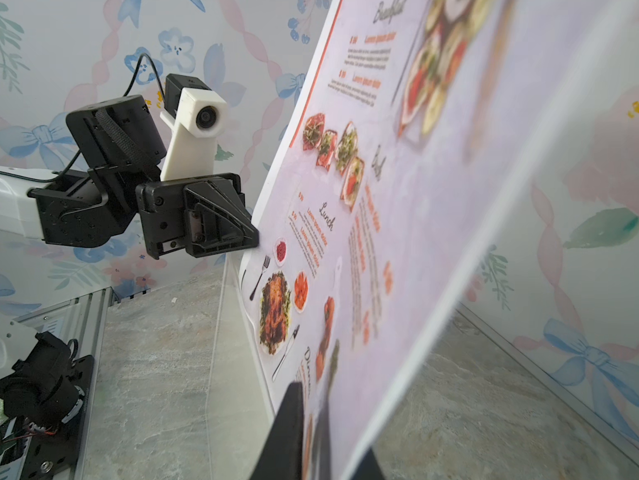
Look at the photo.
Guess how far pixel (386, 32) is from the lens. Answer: 12.3 centimetres, roughly.
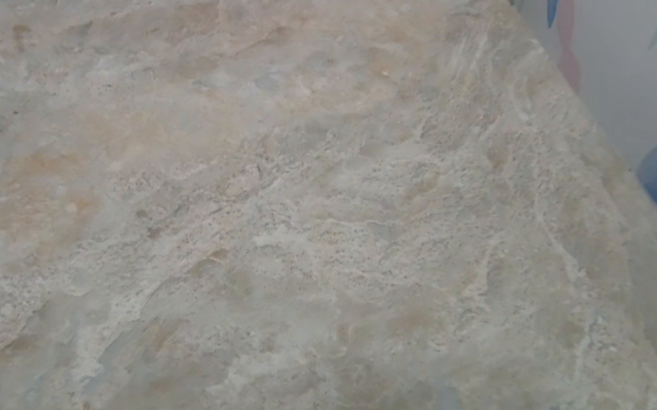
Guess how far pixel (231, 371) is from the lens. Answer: 20.6 centimetres, roughly.
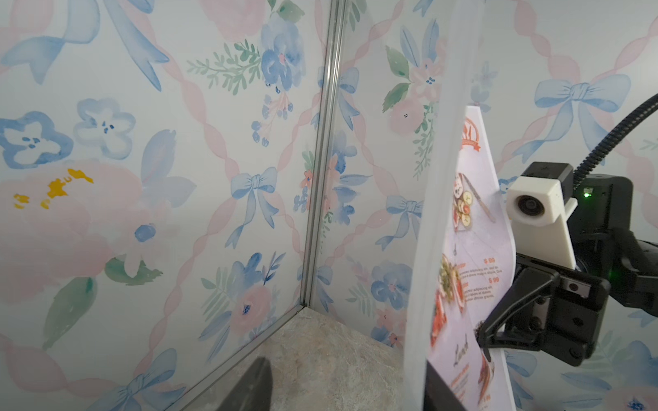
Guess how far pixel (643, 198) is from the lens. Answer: 49.5 centimetres, roughly.
